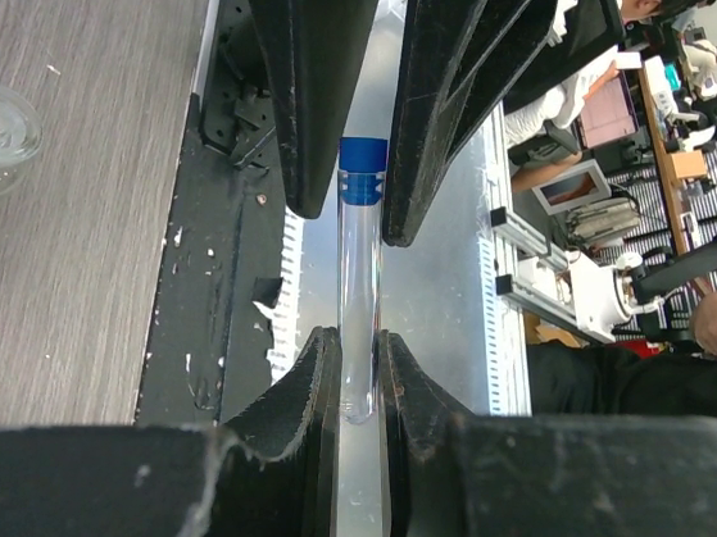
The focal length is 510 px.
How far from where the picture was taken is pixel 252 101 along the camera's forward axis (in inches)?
17.95

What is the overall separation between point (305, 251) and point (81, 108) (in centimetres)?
21.4

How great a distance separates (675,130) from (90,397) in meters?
3.408

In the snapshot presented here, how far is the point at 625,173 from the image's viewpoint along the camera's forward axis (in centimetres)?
411.8

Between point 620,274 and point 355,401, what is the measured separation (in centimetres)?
95.3

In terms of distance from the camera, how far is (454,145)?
0.468ft

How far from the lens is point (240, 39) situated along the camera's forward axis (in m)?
0.438

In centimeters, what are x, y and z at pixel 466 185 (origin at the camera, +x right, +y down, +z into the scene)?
(16.5, -12.7, 76.7)

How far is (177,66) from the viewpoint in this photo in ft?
1.381

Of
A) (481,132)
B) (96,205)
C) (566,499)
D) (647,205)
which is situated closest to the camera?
(566,499)

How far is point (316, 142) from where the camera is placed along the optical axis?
134 millimetres

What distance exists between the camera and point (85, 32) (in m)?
0.367

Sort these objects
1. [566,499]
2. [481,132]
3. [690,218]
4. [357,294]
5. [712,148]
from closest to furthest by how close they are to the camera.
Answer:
1. [566,499]
2. [357,294]
3. [481,132]
4. [690,218]
5. [712,148]

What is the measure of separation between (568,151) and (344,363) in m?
2.073

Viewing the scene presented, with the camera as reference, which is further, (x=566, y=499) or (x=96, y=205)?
(x=96, y=205)

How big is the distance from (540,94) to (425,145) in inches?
65.66

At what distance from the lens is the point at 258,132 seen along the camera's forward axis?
18.04 inches

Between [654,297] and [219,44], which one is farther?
[654,297]

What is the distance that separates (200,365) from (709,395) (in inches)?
35.02

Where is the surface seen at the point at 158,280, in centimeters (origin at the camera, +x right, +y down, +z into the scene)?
(-14.4, 0.8, 36.6)

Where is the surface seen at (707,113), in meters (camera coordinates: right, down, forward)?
(2.234, -0.993, 3.151)

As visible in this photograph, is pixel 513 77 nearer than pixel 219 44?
Yes

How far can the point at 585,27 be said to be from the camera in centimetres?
148.2
